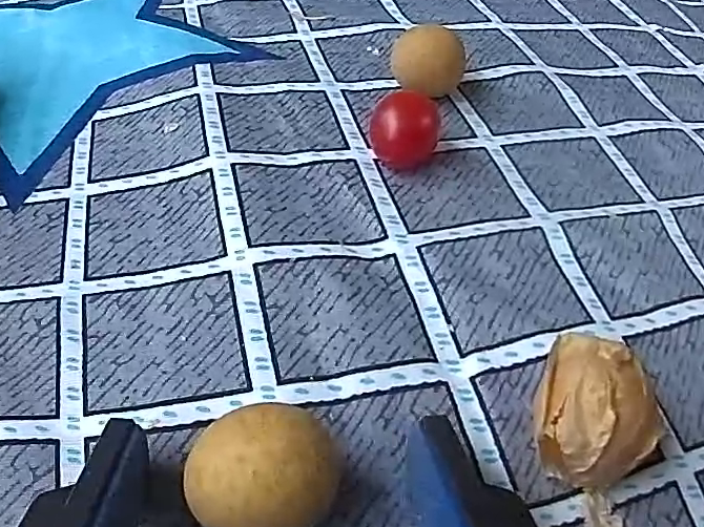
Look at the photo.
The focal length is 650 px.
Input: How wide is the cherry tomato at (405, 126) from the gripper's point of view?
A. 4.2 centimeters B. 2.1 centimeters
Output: B.
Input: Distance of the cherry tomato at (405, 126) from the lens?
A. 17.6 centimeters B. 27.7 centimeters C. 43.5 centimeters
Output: A.
